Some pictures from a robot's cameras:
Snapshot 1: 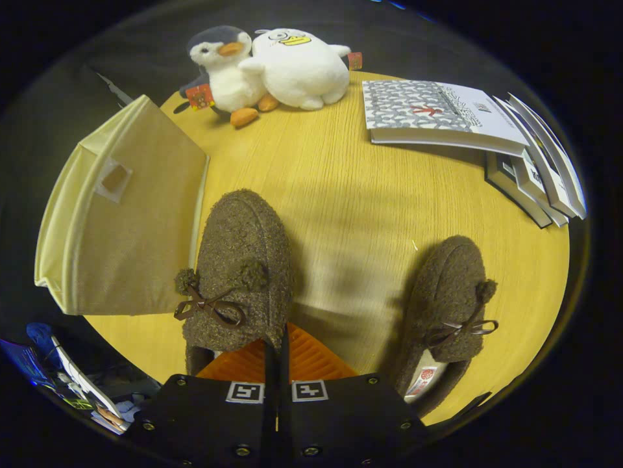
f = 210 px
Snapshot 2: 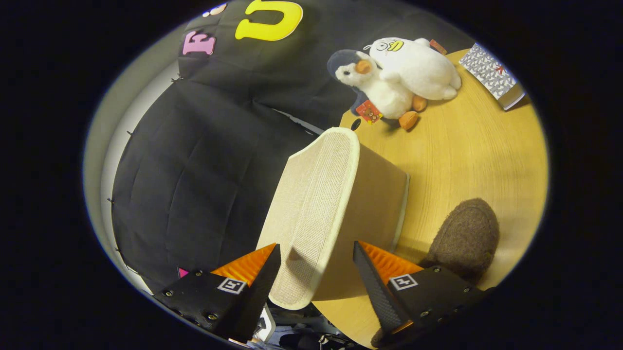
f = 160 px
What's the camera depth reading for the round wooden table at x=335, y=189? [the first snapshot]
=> 25.5 centimeters.
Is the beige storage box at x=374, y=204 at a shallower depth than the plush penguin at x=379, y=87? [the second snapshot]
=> Yes.
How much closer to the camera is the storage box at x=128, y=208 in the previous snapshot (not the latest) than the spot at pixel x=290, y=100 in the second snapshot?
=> 61.2 centimeters.
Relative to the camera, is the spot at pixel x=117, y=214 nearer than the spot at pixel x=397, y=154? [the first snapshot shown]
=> Yes.
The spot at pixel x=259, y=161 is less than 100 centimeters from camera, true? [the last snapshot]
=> Yes.
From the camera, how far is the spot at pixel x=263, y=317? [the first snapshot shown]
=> 11.0 centimeters.
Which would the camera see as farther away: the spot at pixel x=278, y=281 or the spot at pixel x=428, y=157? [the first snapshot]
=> The spot at pixel x=428, y=157.
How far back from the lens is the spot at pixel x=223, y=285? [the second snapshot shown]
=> 5.8 centimeters.
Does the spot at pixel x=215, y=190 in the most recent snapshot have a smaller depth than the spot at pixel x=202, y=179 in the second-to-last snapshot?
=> No.
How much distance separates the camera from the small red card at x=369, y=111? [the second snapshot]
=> 28.1 centimeters.
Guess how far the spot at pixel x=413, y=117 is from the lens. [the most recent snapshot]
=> 24.9 centimeters.
